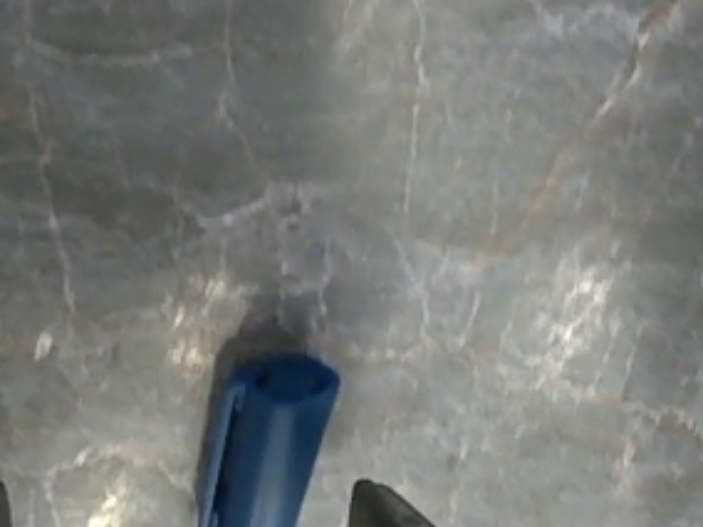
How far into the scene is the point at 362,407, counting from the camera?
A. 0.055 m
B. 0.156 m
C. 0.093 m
B. 0.156 m

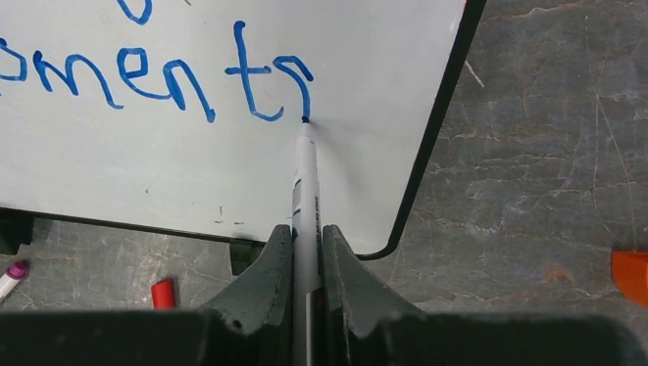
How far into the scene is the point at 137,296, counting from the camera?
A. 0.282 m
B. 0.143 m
A. 0.282 m

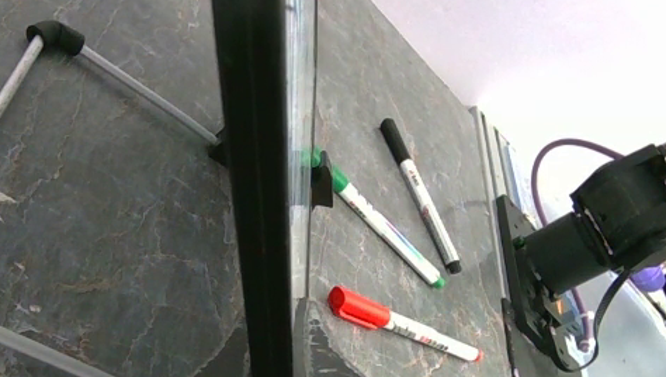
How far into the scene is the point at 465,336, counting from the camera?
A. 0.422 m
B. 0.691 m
A. 0.422 m

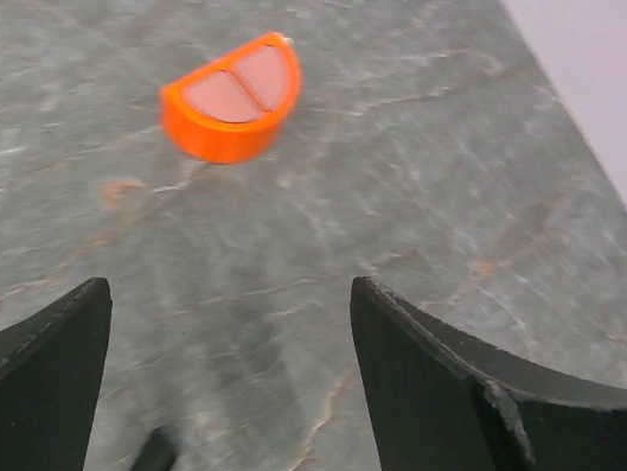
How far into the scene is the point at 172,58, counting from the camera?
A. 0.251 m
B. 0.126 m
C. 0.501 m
A. 0.251 m

